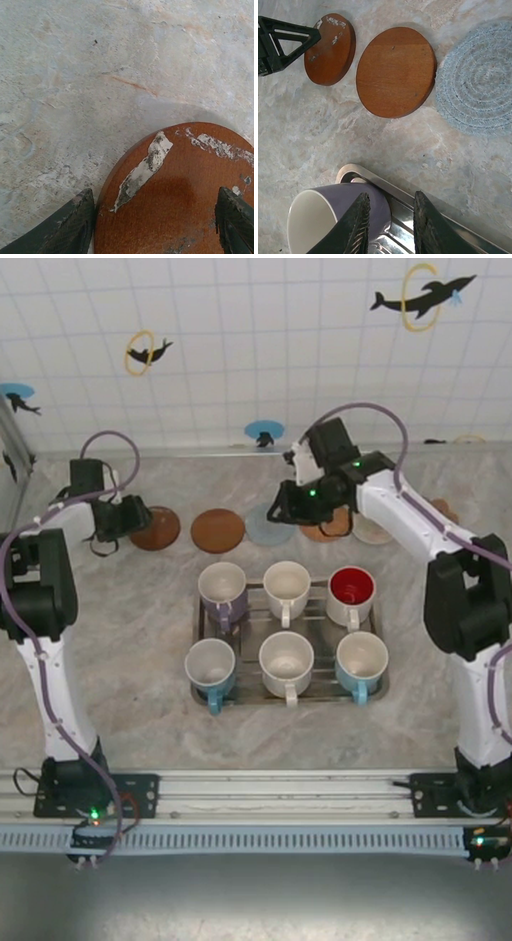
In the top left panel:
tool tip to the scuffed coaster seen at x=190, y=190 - 2.0 centimetres
